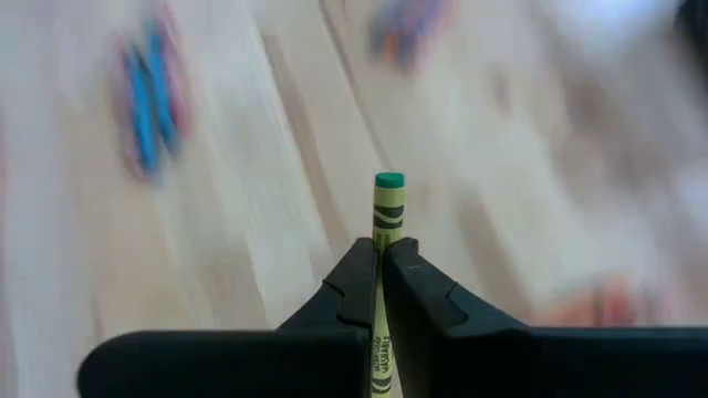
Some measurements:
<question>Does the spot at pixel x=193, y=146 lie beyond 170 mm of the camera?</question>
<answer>yes</answer>
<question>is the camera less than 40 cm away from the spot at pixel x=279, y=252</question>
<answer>yes</answer>
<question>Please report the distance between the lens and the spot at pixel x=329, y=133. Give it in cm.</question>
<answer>21.4 cm</answer>
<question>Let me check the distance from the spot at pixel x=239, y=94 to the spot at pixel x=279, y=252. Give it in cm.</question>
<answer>10.2 cm</answer>
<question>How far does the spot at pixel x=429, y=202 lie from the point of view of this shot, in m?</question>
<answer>0.200 m</answer>
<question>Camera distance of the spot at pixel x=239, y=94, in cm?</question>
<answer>22.3 cm</answer>
